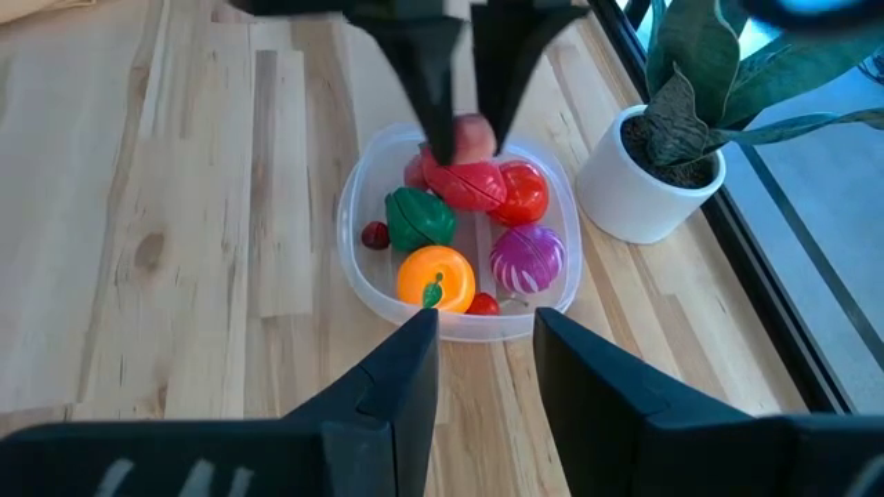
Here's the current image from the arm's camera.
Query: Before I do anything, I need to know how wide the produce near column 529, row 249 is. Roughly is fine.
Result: roughly 2 in
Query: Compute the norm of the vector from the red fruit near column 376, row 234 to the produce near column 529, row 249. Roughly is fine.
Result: roughly 4 in
